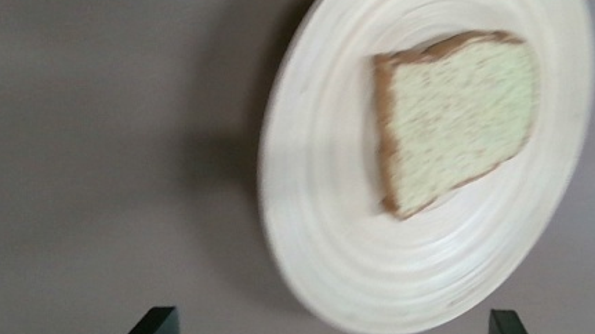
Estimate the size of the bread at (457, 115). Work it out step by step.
True size ≈ 11.1 cm
Edge pixels: (451, 37), (463, 183)
Size in the image = sqrt((463 - 451)^2 + (183 - 37)^2) = 146 px
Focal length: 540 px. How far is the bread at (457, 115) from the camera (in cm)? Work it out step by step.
Depth = focal length * true size / size in the image = 540 * 11.1 / 146 = 41.1 cm
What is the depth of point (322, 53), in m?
0.301
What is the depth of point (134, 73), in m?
0.273
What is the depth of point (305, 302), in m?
0.337
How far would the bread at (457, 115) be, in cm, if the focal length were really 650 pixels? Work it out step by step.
Depth = focal length * true size / size in the image = 650 * 11.1 / 146 = 49.4 cm
